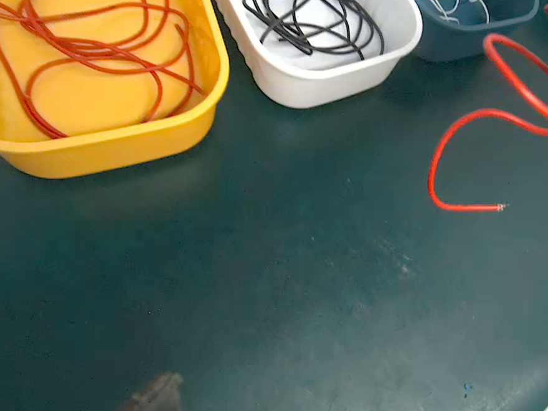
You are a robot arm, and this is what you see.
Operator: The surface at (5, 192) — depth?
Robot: 330 millimetres.
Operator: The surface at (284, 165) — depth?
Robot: 358 millimetres.
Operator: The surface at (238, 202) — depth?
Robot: 343 millimetres.
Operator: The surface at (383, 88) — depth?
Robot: 399 millimetres.
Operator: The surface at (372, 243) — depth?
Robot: 341 millimetres.
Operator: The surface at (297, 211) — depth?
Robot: 346 millimetres.
